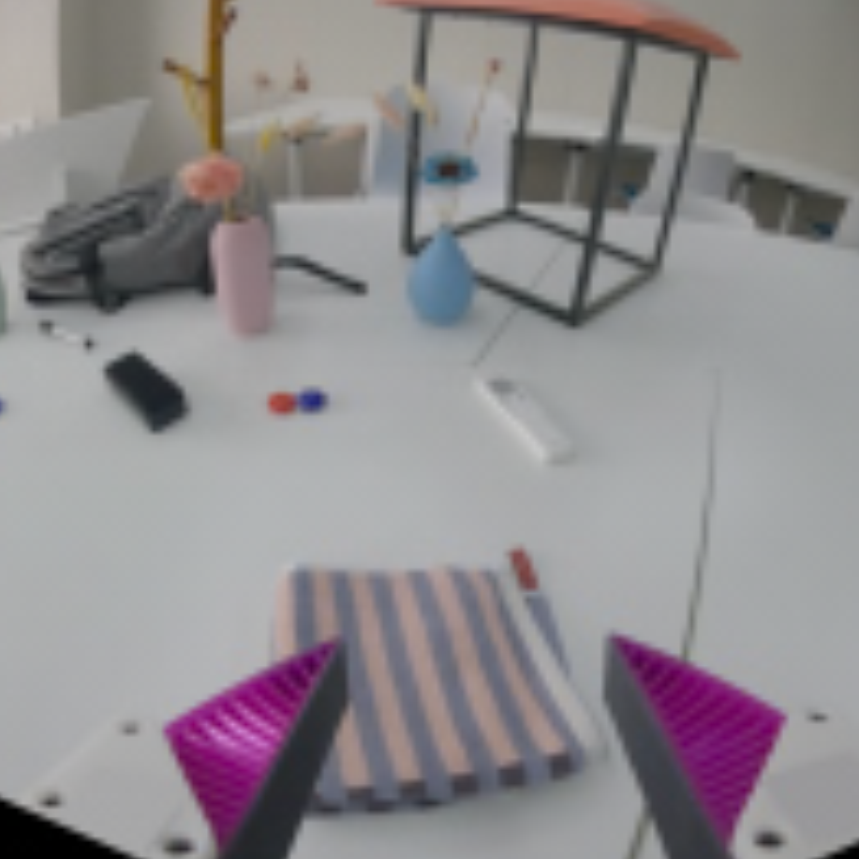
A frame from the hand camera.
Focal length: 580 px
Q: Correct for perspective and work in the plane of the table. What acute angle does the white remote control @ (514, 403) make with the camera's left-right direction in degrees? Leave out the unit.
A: 64
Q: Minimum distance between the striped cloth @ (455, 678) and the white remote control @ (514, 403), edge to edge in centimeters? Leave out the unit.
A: 15
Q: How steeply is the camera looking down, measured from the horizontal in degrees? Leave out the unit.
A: 40
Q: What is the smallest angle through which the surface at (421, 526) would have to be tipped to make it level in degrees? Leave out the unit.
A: 0
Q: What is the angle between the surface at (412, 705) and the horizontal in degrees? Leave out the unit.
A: 6
